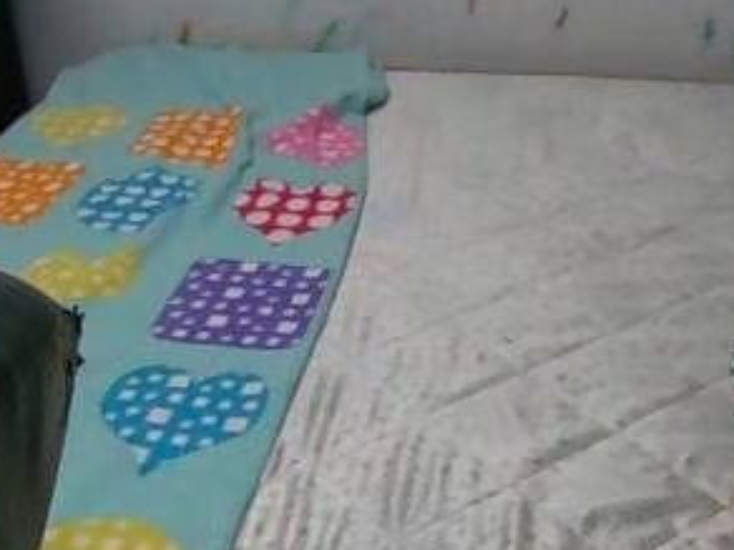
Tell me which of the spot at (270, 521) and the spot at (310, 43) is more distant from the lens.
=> spot at (310, 43)
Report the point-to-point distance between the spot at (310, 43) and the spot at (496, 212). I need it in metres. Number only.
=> 0.51
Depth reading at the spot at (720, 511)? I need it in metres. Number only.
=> 0.65
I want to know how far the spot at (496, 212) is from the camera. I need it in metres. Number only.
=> 1.01
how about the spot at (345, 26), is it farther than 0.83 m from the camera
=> Yes.
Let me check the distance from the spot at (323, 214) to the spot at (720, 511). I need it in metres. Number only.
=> 0.49
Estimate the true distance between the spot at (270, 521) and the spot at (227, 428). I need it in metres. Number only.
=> 0.10
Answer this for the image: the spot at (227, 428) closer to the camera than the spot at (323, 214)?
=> Yes.
